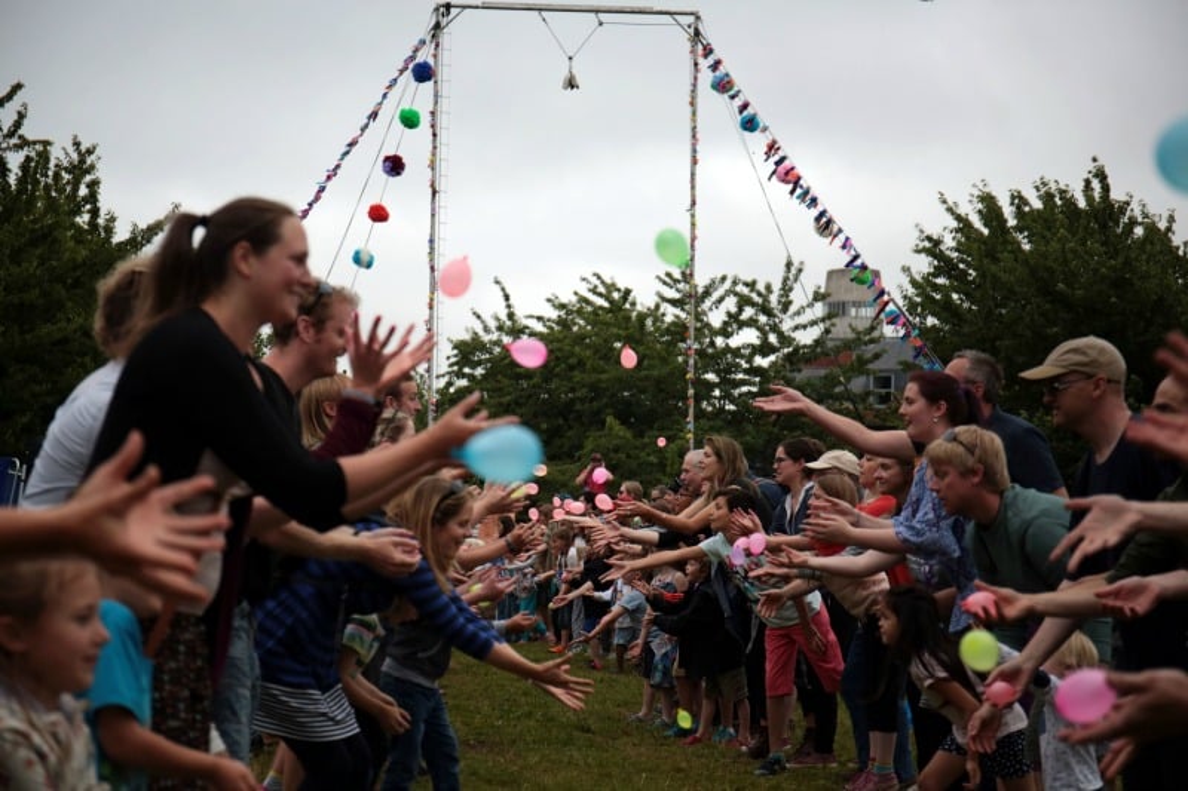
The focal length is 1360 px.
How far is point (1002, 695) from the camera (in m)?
4.191
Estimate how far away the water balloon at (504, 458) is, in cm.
384.0
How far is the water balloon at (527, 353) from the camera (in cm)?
700.4
